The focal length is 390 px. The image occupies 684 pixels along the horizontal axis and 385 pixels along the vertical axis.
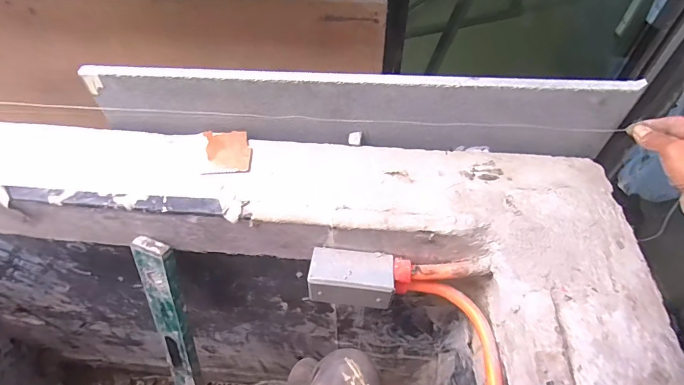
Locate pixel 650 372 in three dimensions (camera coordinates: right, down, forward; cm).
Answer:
(31.4, 18.2, 40.1)

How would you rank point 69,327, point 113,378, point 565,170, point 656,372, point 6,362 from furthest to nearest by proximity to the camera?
point 113,378, point 6,362, point 69,327, point 565,170, point 656,372

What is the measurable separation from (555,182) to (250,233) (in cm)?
43.3

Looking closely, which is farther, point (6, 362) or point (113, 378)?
point (113, 378)

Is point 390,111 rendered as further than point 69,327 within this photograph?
No

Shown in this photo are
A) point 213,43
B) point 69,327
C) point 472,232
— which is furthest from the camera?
point 69,327

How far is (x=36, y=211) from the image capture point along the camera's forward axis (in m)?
0.569

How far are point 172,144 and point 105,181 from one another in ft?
0.358

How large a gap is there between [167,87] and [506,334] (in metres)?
0.566

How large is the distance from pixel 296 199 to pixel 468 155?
10.50 inches

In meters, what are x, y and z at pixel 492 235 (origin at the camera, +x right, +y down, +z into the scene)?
(0.195, 0.056, 0.513)

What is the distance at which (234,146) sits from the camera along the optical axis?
601mm

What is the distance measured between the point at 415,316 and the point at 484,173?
12.72 inches

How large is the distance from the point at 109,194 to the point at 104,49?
0.405 metres

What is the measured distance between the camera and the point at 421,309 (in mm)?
717

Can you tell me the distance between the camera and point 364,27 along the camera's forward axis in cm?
70.4

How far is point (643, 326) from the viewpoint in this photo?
0.430m

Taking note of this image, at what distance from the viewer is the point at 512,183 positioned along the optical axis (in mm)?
553

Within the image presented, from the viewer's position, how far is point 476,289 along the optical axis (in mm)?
618

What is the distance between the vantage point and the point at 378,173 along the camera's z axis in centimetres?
56.5

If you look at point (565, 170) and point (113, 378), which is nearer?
point (565, 170)

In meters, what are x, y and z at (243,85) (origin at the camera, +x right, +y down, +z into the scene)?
(-0.139, -0.151, 0.558)

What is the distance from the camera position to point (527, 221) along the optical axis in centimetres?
51.3
